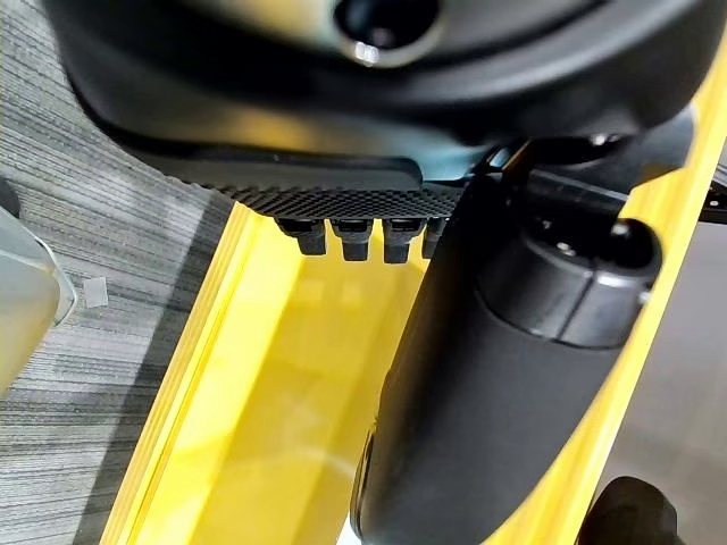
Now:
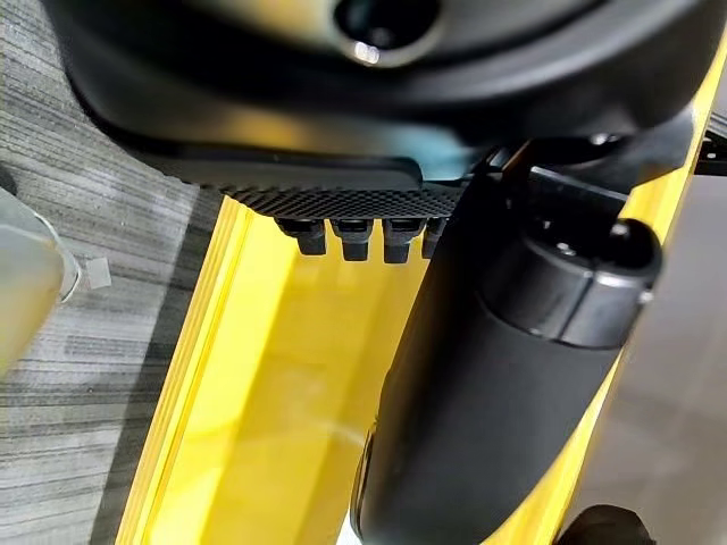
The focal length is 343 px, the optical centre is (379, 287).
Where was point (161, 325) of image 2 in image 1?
[155, 346]
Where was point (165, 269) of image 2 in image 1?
[164, 290]
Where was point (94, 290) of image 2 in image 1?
[90, 309]
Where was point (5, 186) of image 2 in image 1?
[6, 206]
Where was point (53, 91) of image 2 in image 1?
[65, 113]
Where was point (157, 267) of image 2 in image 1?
[156, 288]
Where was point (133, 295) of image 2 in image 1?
[128, 315]
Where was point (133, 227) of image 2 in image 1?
[134, 247]
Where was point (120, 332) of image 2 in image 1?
[113, 352]
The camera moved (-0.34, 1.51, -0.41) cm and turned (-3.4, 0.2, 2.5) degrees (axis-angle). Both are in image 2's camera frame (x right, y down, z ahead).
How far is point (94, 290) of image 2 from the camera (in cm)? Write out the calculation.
Match in image 1: (90, 309)
Lens distortion: small
With the camera's turn undone = (90, 309) rotated by (3.4, -0.2, -2.5) degrees = (90, 301)
Shift in y = 301 - 290 = 11 px
Pixels from centre = 301 - 287 = 14 px
Depth = (focal length * move down - pixels from centre * move ahead) / shift = (343 * 1.51 - 14 * (-0.41)) / 11 = (517.93 - (-5.74)) / 11 = 523.67 / 11 = 47.6 cm
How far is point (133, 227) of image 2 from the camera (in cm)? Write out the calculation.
Match in image 1: (134, 247)
Lens distortion: small
With the camera's turn undone = (134, 247) rotated by (3.4, -0.2, -2.5) degrees = (128, 237)
Shift in y = 237 - 227 = 10 px
Pixels from centre = 237 - 287 = -50 px
Depth = (focal length * move down - pixels from centre * move ahead) / shift = (343 * 1.51 - (-50) * (-0.41)) / 10 = (517.93 - 20.5) / 10 = 497.43 / 10 = 49.7 cm
